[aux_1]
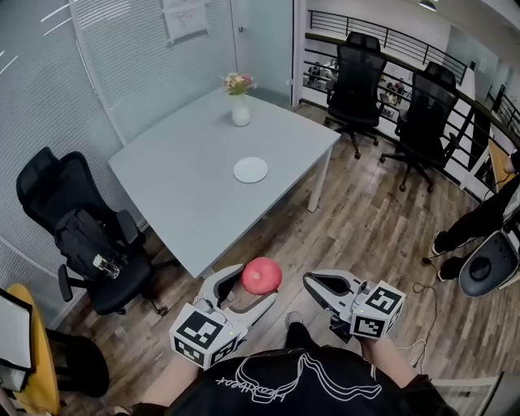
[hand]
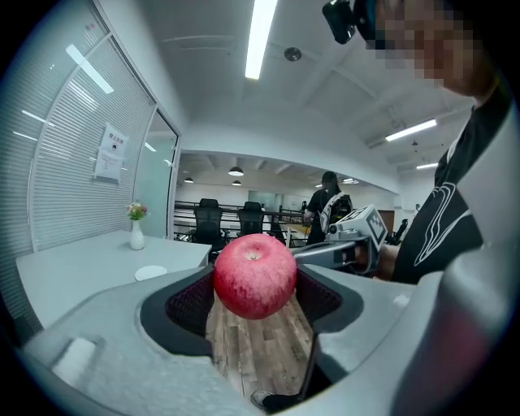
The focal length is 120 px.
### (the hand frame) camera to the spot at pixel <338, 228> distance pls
Somewhere near 0.22 m.

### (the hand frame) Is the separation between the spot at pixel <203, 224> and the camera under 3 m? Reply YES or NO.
YES

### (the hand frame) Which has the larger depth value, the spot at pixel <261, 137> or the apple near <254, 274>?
The more distant is the spot at pixel <261, 137>.

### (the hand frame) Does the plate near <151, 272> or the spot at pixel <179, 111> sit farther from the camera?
The spot at pixel <179, 111>, by depth.

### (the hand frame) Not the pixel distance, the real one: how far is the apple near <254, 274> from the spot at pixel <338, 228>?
Around 0.22 m, point to point.

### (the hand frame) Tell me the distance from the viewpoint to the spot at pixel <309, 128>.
Roughly 2.82 m from the viewpoint.

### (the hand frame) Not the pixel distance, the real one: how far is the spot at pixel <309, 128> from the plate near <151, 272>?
They're about 3.86 m apart.

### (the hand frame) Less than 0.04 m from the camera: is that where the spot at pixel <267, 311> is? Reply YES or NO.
NO

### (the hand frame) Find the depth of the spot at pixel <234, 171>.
3.94 m or so.

